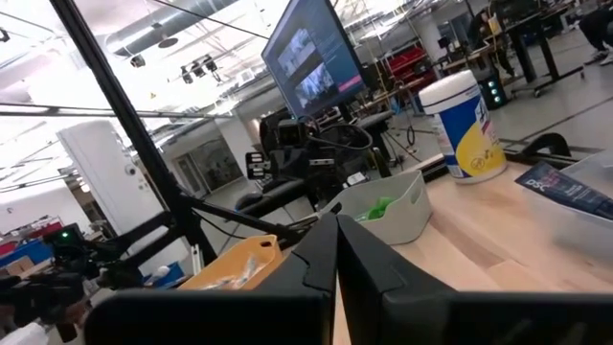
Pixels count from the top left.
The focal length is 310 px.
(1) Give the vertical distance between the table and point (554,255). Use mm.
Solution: 0
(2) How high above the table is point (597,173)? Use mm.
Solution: 52
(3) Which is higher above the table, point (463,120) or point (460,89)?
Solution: point (460,89)
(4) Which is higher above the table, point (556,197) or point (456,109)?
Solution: point (456,109)
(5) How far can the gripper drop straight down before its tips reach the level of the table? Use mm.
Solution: 223
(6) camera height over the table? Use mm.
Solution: 262
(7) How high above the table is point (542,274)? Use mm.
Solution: 0
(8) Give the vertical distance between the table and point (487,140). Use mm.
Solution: 80
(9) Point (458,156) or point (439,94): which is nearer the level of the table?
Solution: point (458,156)
